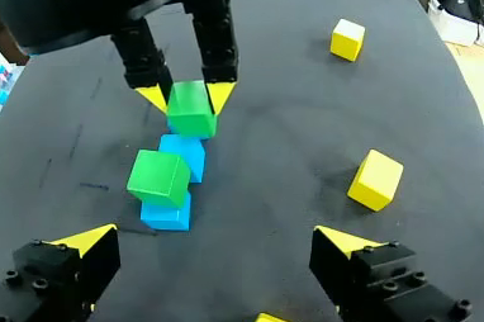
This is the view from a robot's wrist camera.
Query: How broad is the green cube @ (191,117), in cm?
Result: It's about 3.1 cm across.
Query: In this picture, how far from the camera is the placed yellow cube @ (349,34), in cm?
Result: About 23.7 cm.
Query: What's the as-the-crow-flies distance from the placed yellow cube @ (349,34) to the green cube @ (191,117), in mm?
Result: Around 187 mm, point to point.
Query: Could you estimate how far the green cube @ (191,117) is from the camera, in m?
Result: Somewhere near 0.182 m.
